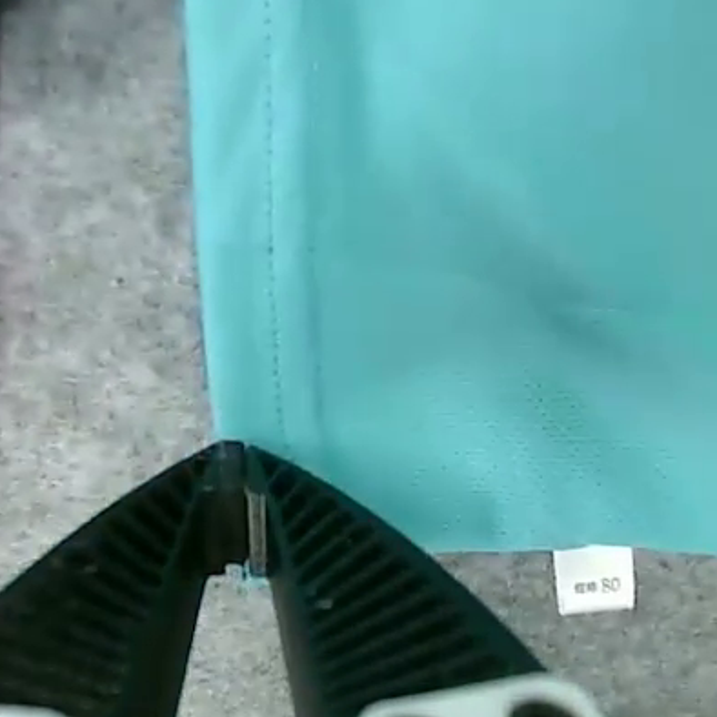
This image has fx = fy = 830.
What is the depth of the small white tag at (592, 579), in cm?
17.0
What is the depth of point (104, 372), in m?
0.152
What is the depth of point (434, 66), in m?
0.128
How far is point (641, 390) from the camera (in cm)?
14.4
